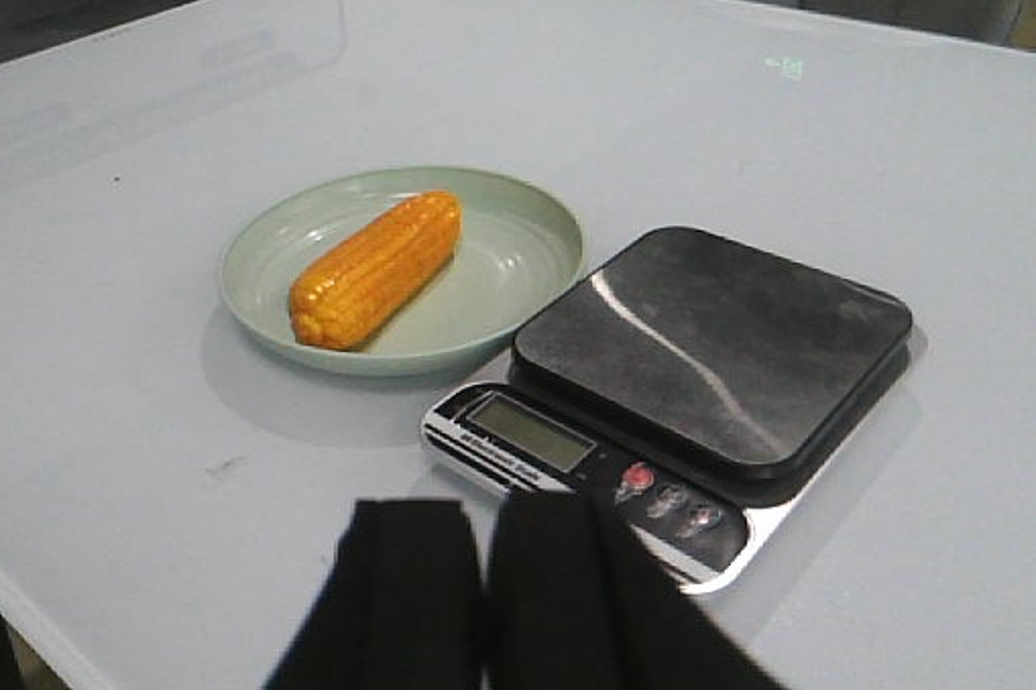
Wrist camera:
<question>With the gripper fingers opening to 2 centimeters, is the corn narrow enough to fit between them? Reply YES or NO.</question>
<answer>NO.</answer>
<question>In the picture, is the scale seen at x=684, y=387 further left or further right than the corn?</question>
<answer>Right.</answer>
<question>To bring the plate seen at x=518, y=255 to the scale seen at x=684, y=387, should the robot move it toward the left or the right side of the image?</question>
<answer>Right.</answer>
